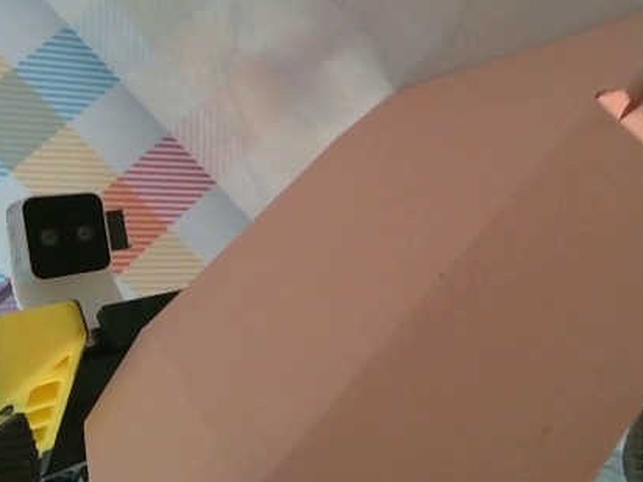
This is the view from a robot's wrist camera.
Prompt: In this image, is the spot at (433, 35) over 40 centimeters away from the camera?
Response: no

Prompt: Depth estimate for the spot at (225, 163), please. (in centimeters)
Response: About 61.7 centimeters.

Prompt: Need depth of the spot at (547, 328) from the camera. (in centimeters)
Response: Estimated at 10.2 centimeters.

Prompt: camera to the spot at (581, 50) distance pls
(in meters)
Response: 0.155 meters.

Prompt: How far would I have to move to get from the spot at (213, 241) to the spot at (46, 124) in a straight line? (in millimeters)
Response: Approximately 247 millimeters.

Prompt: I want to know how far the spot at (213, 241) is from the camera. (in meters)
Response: 0.803 meters, roughly.

